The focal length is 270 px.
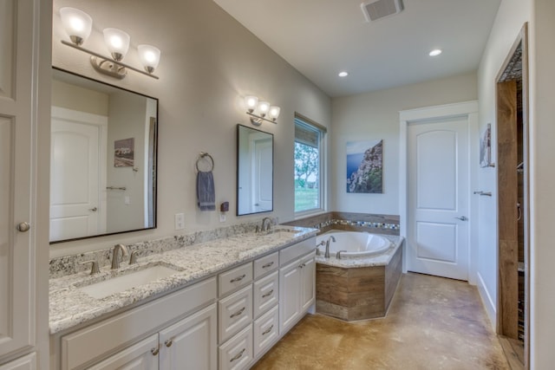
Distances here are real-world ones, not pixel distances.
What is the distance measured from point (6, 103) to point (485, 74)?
3752 mm

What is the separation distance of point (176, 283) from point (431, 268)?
3.76 m

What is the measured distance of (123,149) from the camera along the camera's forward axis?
1580 mm

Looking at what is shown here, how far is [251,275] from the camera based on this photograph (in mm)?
1787

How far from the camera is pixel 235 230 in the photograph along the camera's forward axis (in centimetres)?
237

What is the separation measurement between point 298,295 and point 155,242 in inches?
52.5

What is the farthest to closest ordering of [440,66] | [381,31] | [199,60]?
1. [440,66]
2. [381,31]
3. [199,60]

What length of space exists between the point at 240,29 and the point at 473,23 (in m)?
2.13

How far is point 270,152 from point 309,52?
3.96 ft

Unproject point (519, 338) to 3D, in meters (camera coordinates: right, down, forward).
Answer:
(1.96, 1.25, 2.18)

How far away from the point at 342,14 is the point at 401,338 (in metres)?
2.81

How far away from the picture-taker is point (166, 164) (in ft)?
5.94

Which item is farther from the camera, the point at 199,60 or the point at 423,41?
the point at 423,41

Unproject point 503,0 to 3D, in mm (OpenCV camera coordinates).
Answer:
(1744, -1426, 2066)

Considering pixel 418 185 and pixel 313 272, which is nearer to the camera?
pixel 313 272

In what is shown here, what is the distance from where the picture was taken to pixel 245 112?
8.29 feet

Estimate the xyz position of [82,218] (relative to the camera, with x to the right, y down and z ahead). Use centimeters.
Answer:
(-102, 18, 140)

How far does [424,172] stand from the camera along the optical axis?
12.6 ft

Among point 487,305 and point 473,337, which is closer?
point 473,337

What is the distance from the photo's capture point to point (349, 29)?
8.23ft

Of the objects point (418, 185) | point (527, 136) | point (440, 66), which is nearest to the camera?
point (527, 136)

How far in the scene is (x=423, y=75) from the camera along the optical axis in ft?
11.7

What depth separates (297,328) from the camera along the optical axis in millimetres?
2439
